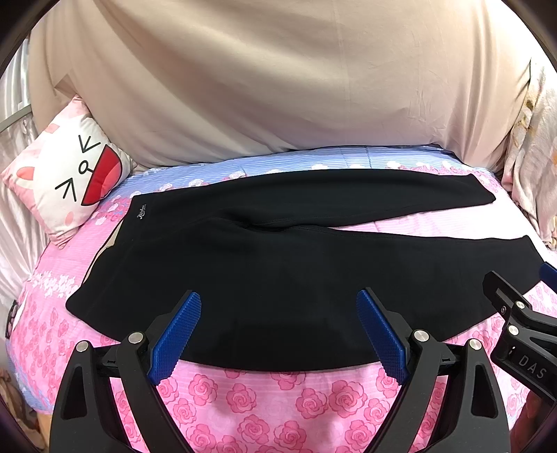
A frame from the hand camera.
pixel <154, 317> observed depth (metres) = 0.227
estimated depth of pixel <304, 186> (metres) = 0.393
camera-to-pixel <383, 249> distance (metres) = 0.278
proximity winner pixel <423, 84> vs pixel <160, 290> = pixel <160, 290>
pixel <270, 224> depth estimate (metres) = 0.311
